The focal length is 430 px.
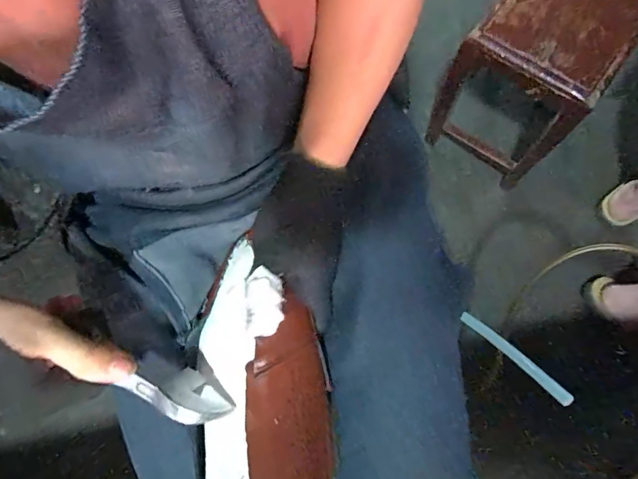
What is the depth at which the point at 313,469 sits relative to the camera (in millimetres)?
288

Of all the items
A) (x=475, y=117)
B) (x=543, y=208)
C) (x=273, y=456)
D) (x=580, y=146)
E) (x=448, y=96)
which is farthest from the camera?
(x=543, y=208)

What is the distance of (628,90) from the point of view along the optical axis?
0.956 meters

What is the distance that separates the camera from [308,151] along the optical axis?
12.65 inches

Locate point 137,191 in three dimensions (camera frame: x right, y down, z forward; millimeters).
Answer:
(-147, -39, 353)

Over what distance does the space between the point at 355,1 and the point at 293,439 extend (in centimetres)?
29.0

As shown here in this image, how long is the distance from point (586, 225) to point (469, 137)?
15.63 inches

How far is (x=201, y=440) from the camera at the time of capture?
12.35 inches

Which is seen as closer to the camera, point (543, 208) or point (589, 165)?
point (589, 165)

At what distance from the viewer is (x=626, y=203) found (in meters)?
1.004

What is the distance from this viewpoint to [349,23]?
28.6 cm

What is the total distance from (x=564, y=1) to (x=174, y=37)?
0.815 metres

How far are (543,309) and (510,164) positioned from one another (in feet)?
1.410

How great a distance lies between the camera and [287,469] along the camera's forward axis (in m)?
0.280

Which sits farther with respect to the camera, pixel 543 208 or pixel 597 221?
pixel 543 208

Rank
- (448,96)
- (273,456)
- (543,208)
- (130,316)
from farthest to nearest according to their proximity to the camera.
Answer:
(543,208) > (448,96) > (130,316) > (273,456)

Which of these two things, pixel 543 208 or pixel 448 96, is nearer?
pixel 448 96

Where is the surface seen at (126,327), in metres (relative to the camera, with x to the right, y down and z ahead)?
(-0.153, 0.070, 0.344)

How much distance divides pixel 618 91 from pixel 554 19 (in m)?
0.367

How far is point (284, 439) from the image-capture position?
0.288 metres

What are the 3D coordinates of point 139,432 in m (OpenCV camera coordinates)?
(-0.148, 0.158, 0.357)

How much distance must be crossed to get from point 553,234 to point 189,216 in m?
1.128

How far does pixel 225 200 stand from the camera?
1.180 feet
